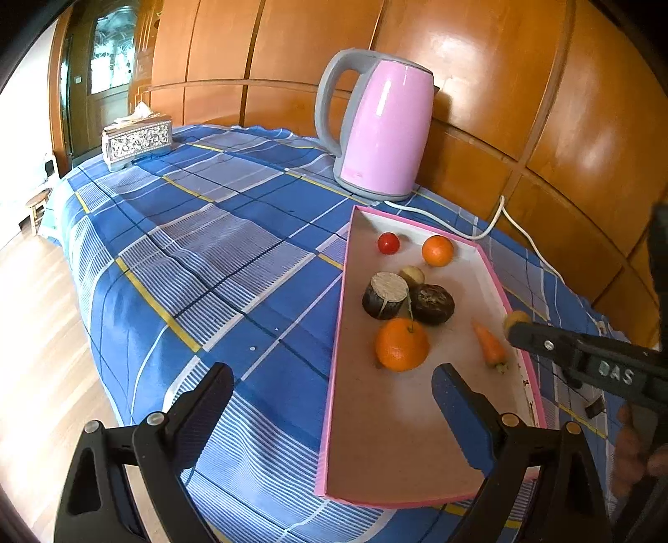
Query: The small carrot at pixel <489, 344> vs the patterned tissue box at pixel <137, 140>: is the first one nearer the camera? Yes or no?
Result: Yes
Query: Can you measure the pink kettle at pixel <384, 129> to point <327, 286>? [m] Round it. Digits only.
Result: 0.26
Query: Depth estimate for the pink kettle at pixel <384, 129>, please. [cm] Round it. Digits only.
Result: 32
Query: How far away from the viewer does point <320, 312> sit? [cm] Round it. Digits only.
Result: 22
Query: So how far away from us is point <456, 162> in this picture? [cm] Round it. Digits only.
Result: 45
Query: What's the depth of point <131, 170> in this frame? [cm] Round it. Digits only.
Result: 37
